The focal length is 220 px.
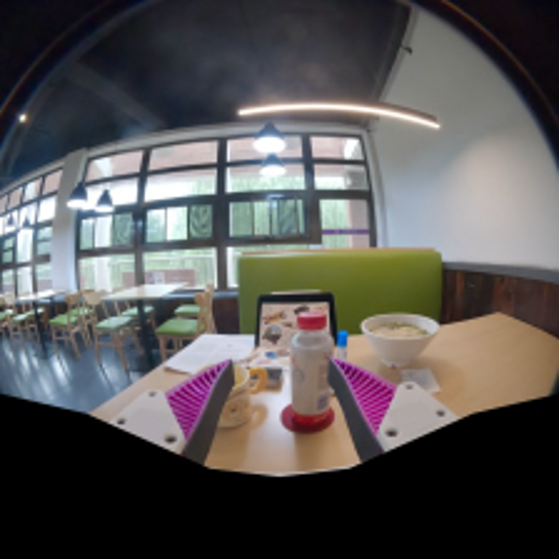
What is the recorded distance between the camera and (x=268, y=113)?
97.13 inches

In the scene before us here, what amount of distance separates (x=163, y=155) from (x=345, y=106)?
305.5cm

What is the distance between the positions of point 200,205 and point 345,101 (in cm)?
251.8

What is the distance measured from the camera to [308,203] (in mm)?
2806

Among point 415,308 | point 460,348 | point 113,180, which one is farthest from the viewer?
point 113,180

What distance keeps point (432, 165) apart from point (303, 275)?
4.362 ft

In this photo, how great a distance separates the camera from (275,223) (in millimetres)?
2854

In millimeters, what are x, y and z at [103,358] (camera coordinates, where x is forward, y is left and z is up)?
(1792, 2126, -957)

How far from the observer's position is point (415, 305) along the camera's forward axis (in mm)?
1087

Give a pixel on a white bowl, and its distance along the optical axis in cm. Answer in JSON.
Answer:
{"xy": [398, 330], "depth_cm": 46.9}

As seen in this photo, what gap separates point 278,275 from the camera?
1174mm

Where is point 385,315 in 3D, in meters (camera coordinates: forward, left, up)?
(0.548, -0.289, -0.103)

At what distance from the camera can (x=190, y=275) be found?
2.90 m

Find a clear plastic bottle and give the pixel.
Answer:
(308, 370)

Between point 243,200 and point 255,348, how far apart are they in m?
2.58

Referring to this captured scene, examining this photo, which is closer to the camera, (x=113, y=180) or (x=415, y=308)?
(x=415, y=308)

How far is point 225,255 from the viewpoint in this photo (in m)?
2.90

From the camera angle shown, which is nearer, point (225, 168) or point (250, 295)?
point (250, 295)

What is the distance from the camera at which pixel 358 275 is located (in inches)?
43.98

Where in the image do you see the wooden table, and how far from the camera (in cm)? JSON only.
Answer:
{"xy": [263, 450], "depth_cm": 22.4}
